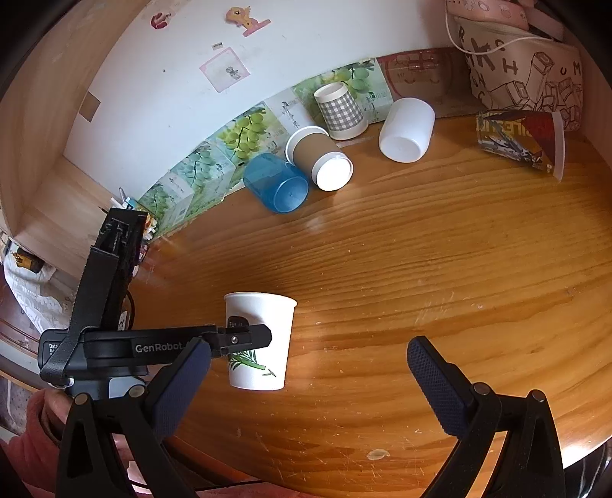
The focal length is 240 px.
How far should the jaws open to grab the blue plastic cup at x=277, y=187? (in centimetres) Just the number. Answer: 6.5
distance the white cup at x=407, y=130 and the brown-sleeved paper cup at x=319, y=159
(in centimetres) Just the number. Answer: 11.2
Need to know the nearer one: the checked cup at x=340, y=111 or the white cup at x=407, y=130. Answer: white cup
